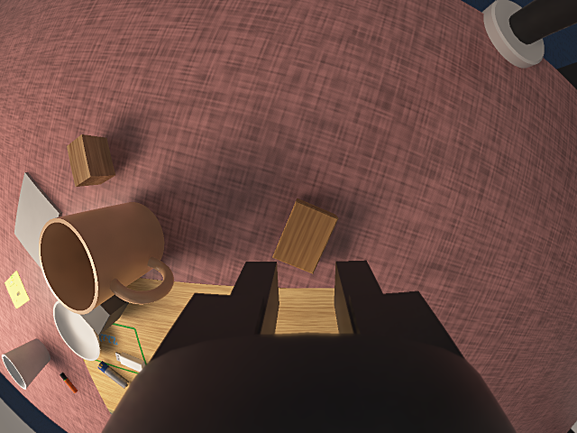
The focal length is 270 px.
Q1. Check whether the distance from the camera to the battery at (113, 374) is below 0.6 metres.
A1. Yep.

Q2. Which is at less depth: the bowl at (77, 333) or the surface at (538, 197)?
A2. The surface at (538, 197).

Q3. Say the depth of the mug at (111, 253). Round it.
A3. 0.17 metres.

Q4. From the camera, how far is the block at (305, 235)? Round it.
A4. 0.22 metres.

